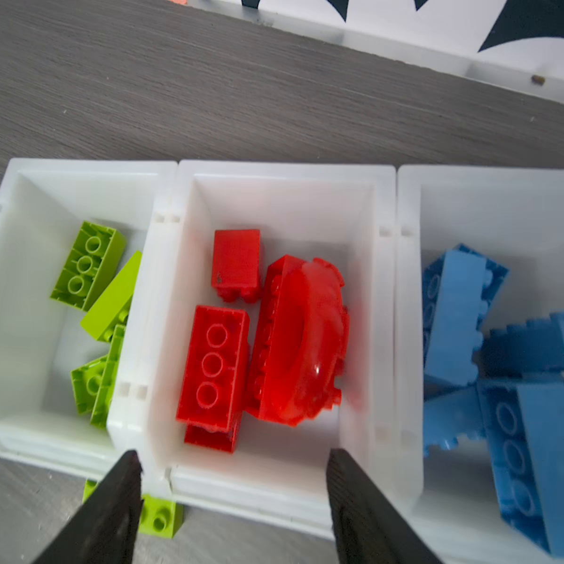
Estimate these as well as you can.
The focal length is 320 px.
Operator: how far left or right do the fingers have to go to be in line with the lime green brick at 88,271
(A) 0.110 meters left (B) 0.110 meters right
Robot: (A)
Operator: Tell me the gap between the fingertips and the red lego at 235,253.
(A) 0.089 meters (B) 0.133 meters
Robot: (B)
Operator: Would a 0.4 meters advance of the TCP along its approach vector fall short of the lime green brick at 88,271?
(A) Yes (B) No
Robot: (B)
